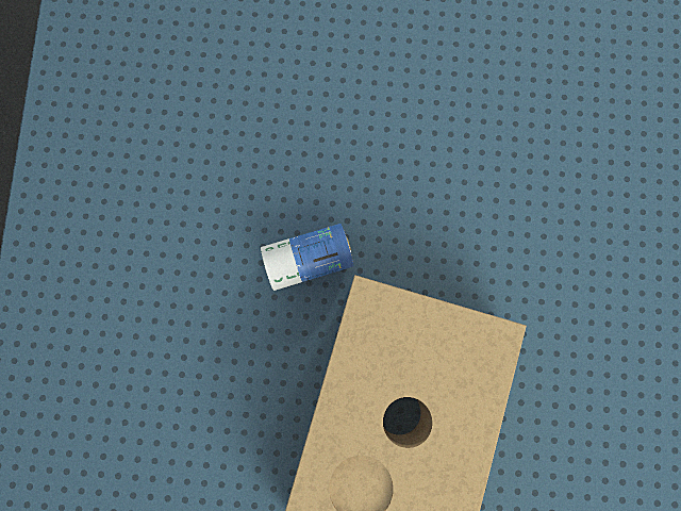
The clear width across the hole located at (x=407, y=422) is 3.2 cm.
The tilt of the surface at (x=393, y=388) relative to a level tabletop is 0°.
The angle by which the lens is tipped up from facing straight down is 8°.
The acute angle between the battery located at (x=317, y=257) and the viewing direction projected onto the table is 73°.
